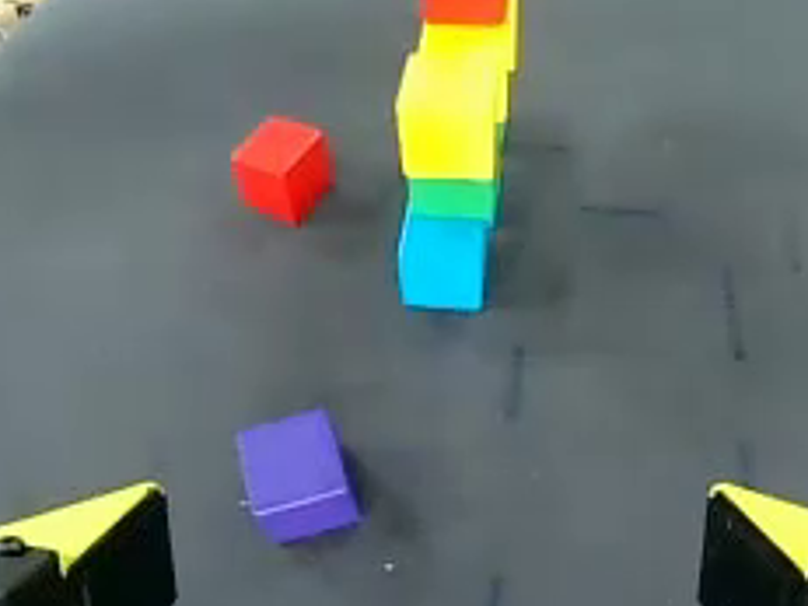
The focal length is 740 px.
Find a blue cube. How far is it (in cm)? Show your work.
Location: (445, 246)
Edges: (439, 310), (445, 219)
Size in pixels = √((445 − 439)² + (310 − 219)²) = 91 px
Real size ≈ 3.5 cm
Depth = focal length × real size ÷ size in pixels = 740 × 3.5 ÷ 91 = 28.5 cm
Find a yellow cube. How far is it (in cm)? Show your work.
Location: (452, 103)
Edges: (446, 175), (454, 56)
Size in pixels = √((454 − 446)² + (175 − 56)²) = 119 px
Real size ≈ 3.9 cm
Depth = focal length × real size ÷ size in pixels = 740 × 3.9 ÷ 119 = 24.3 cm
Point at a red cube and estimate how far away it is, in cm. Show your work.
Location: (281, 173)
Edges: (256, 209), (310, 127)
Size in pixels = √((310 − 256)² + (209 − 127)²) = 98 px
Real size ≈ 4.3 cm
Depth = focal length × real size ÷ size in pixels = 740 × 4.3 ÷ 98 = 32.5 cm
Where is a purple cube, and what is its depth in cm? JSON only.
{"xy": [288, 457], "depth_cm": 21.3}
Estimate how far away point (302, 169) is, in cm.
30.6
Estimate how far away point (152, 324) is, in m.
0.285
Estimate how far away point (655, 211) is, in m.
0.311
